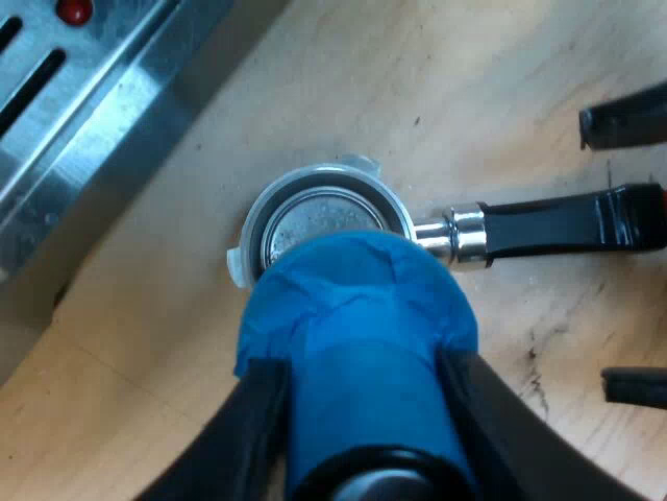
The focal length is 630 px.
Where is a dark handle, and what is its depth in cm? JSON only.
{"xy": [623, 218], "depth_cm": 24.1}
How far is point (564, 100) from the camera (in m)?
0.270
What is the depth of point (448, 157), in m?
0.262
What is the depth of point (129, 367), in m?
0.241
